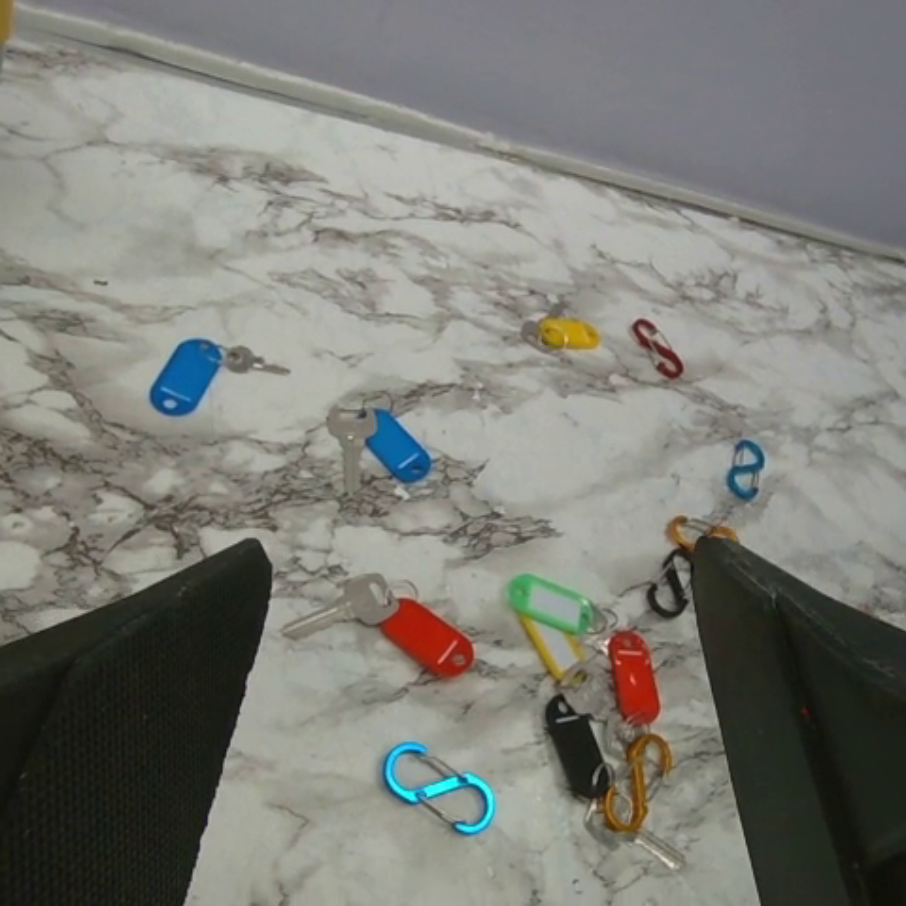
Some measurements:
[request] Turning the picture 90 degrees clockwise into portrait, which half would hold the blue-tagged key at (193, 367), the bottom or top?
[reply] top
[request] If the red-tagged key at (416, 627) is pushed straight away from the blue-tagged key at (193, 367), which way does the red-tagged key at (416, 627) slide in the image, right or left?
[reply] right
